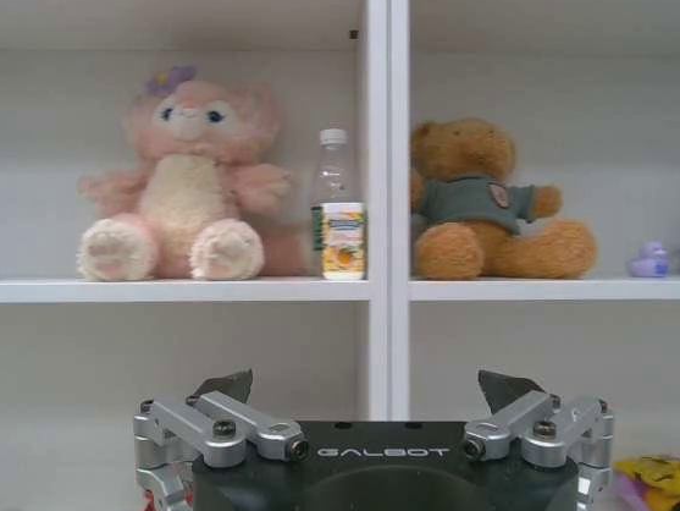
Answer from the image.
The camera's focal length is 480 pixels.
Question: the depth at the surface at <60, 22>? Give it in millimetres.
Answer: 608 mm

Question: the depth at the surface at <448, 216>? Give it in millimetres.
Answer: 578 mm

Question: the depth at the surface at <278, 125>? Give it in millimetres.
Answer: 642 mm

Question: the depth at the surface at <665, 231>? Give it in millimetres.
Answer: 711 mm

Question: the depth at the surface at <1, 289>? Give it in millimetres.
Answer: 450 mm

